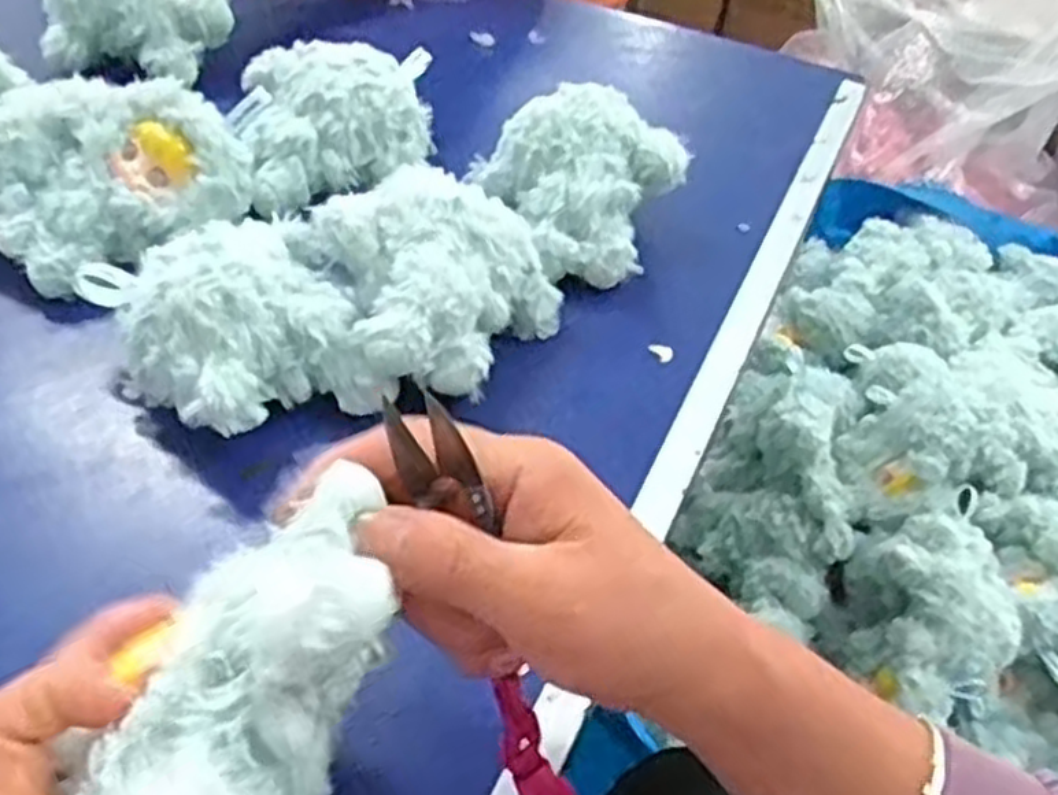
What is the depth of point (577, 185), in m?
0.543
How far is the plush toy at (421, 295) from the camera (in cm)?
50.2
